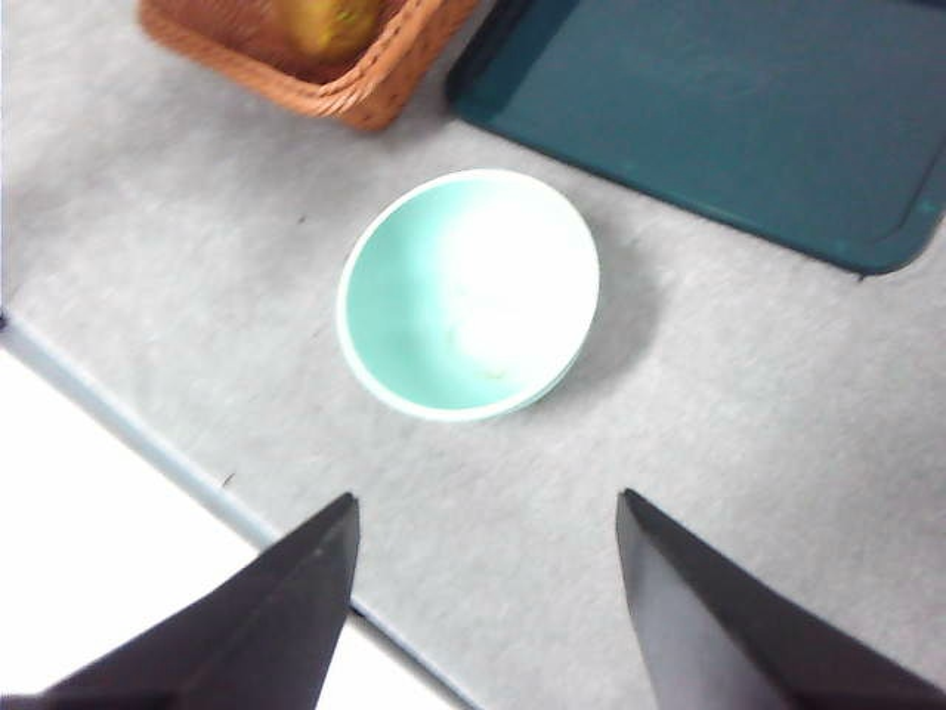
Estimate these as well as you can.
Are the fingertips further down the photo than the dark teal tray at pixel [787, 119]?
yes

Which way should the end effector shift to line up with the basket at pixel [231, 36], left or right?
left

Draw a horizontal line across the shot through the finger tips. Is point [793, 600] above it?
no

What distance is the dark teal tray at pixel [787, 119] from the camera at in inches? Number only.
13.3

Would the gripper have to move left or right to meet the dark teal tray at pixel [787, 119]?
right

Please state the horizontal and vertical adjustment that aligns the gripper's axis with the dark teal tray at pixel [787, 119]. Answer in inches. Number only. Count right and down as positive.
6.0, -2.4

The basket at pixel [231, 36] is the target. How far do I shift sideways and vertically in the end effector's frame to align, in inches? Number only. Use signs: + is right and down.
-6.7, -4.2

